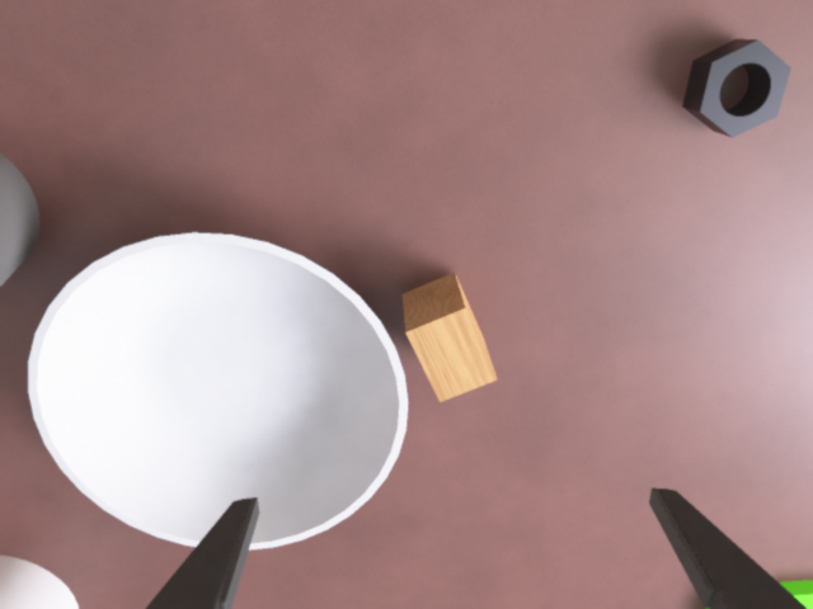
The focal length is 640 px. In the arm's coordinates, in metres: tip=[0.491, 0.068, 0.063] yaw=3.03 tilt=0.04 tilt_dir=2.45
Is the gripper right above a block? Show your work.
Block: at (446, 338)
Going straight down, the gripper lands at: (429, 345)
Offset right in the picture ≈ 0.006 m
Offset up in the picture ≈ 0.003 m
Picture right, in the arm's axes = (cos(yaw), sin(yaw)) = (cos(3.03), sin(3.03)) = (-0.994, 0.111)
Picture up, in the arm's axes = (-sin(yaw), cos(yaw)) = (-0.111, -0.994)
Move = offset right * picture right + offset up * picture up = 0.006 * (-0.994, 0.111) + 0.003 * (-0.111, -0.994) = (-0.006, -0.002) m
New position = tip + move = (0.491, 0.068) + (-0.006, -0.002) = (0.485, 0.066) m
Length of the move = sqrt((-0.006)^2 + (-0.002)^2) = 0.006 m
Lined up (within 0.02 m)? 0.006 < 0.02, so yes
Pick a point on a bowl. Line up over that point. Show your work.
Bowl: at (217, 388)
Going straight down, the gripper lands at: (429, 345)
Offset right in the picture ≈ -0.081 m
Offset up in the picture ≈ -0.030 m
Picture right, in the arm's axes = (cos(yaw), sin(yaw)) = (cos(3.03), sin(3.03)) = (-0.994, 0.111)
Picture up, in the arm's axes = (-sin(yaw), cos(yaw)) = (-0.111, -0.994)
Move = offset right * picture right + offset up * picture up = -0.081 * (-0.994, 0.111) + (-0.030) * (-0.111, -0.994) = (0.084, 0.021) m
New position = tip + move = (0.491, 0.068) + (0.084, 0.021) = (0.575, 0.089) m
Length of the move = sqrt(0.084^2 + 0.021^2) = 0.087 m
Already lined up (within 0.02 m)? 0.087 >= 0.02, so no
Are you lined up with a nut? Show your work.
Nut: at (756, 95)
Going straight down, the gripper lands at: (429, 345)
Offset right in the picture ≈ 0.109 m
Offset up in the picture ≈ 0.075 m
Picture right, in the arm's axes = (cos(yaw), sin(yaw)) = (cos(3.03), sin(3.03)) = (-0.994, 0.111)
Picture up, in the arm's axes = (-sin(yaw), cos(yaw)) = (-0.111, -0.994)
Move = offset right * picture right + offset up * picture up = 0.109 * (-0.994, 0.111) + 0.075 * (-0.111, -0.994) = (-0.117, -0.062) m
New position = tip + move = (0.491, 0.068) + (-0.117, -0.062) = (0.374, 0.006) m
Length of the move = sqrt((-0.117)^2 + (-0.062)^2) = 0.132 m
Lined up (within 0.02 m)? 0.132 >= 0.02, so no
